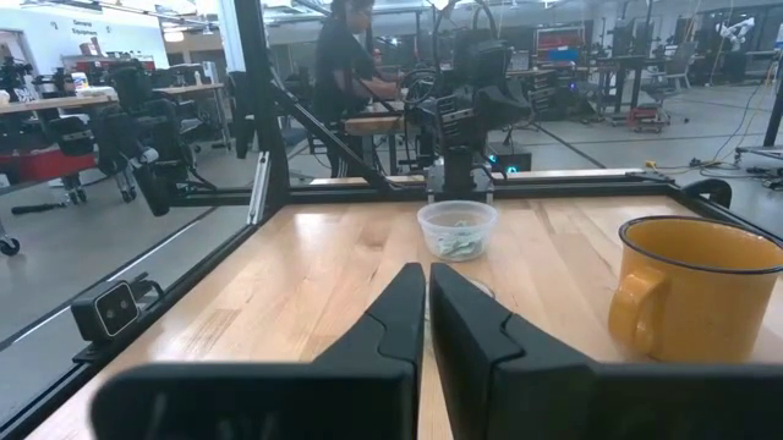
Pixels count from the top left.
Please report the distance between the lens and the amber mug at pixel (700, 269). 27.7 cm
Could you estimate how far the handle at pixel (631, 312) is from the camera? 29.2 cm
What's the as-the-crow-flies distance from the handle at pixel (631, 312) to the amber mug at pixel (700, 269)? 5.4 cm
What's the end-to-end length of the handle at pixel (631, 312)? 6.0 cm
